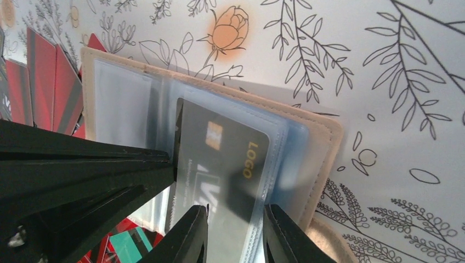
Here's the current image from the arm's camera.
(1) Sharing only one half of the picture, right or left, which half would mostly leave out the card holder @ (149,83)?
Options: right | left
Solution: right
(2) Scanning this photo from bottom to top, which of the black card @ (223,146) or the red VIP card @ (41,49) do you reach last?
Options: the red VIP card | the black card
Solution: the red VIP card
(3) Measuring sideways from the red VIP card @ (41,49), which edge of the frame, right or left, could a ruler reach in the shortest distance?
Options: right | left
Solution: left
(4) If a second camera were placed far out along the first camera's view direction, facing back at it, which object would it see as more distant, the red VIP card @ (41,49) or the black card @ (223,146)?
Options: the black card | the red VIP card
Solution: the black card
(5) If a sonar at the camera pinged, whose echo would come back first, the red VIP card @ (41,49) or the black card @ (223,146)?
Options: the red VIP card | the black card
Solution: the black card
